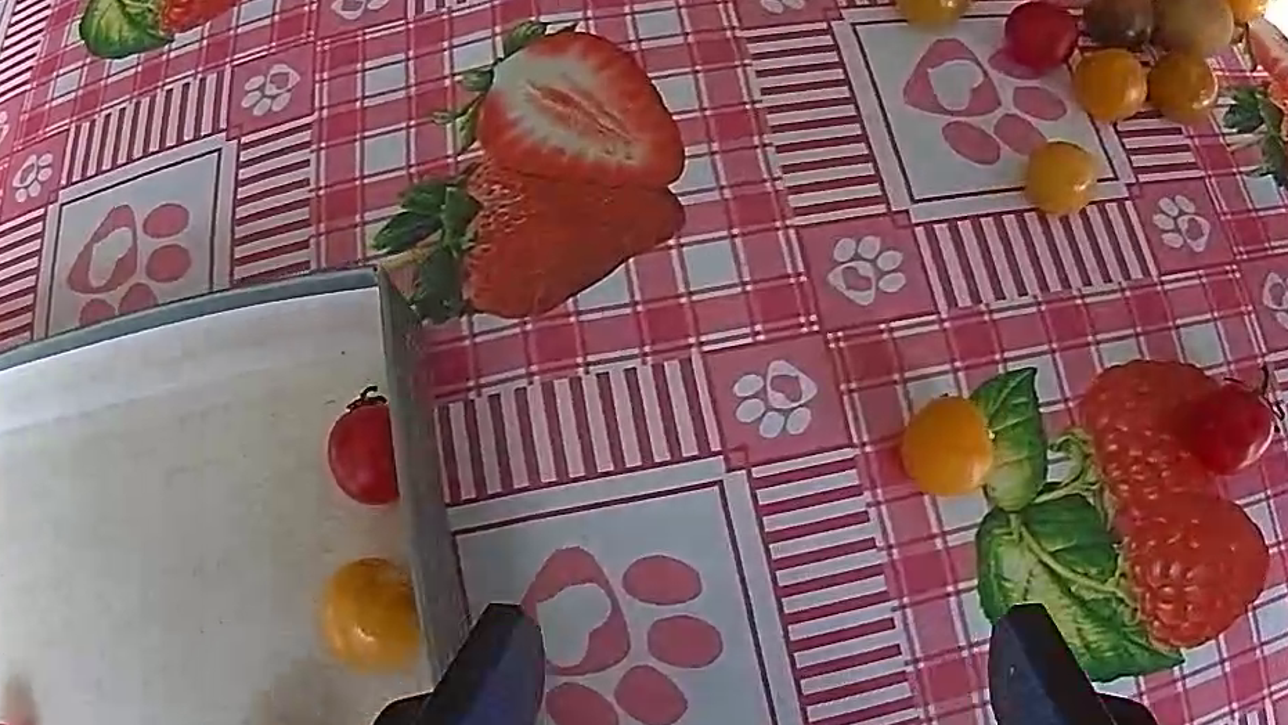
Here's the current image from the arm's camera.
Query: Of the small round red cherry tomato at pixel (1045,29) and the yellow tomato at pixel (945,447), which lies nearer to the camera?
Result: yellow tomato
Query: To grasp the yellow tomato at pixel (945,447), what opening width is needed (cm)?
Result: 2.1
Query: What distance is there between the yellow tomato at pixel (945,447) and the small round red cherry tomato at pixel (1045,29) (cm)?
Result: 12.6
